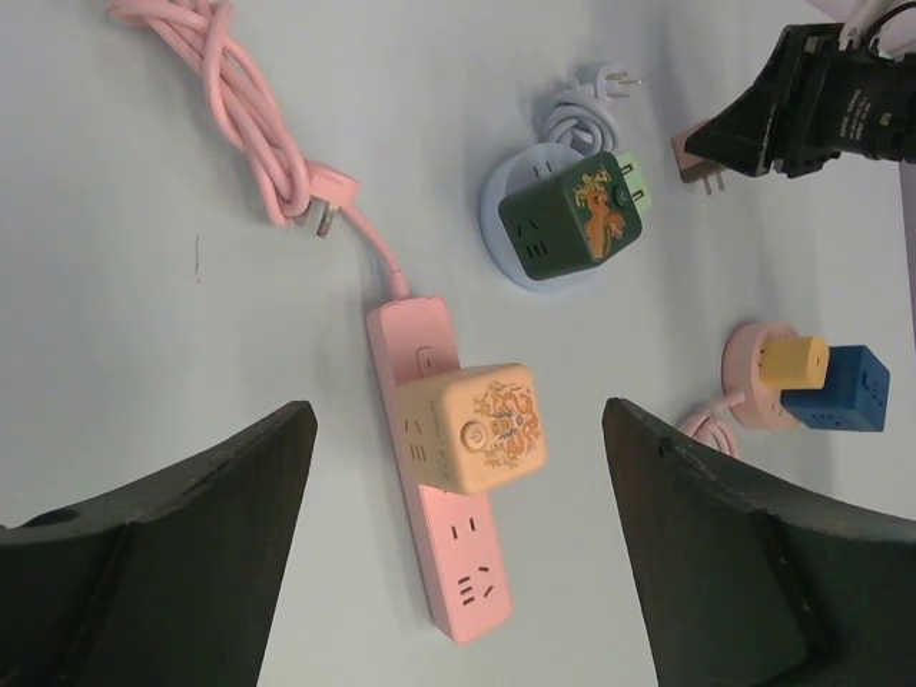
Imagine walking toward the camera from a point far beyond both objects along its line of sight. Which would you reach first, the blue cube at (850, 404) or the dark green cube at (570, 221)? Format: JSON -> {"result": "the blue cube"}
Which direction, as seen by the camera, would carry the dark green cube at (570, 221) away from the pink power strip rather than toward it: right or left? Format: JSON -> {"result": "right"}
Suppose the yellow cube adapter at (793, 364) stays put and the pink power strip is blown toward it. Would the pink power strip drift to the right in the photo? Format: JSON -> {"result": "yes"}
Would the yellow cube adapter need a longer hook than the pink power strip to pull it in to the camera? Format: JSON -> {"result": "yes"}
If the dark green cube at (570, 221) were picked up and set down right beside the yellow cube adapter, would it have moved mostly away from the camera or toward the camera? Format: JSON -> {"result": "away from the camera"}
Measuring how far the dark green cube at (570, 221) is from the yellow cube adapter, with the tape's end hooked on the dark green cube at (570, 221), which way does the tape run across the photo: right or left? Format: JSON -> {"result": "right"}
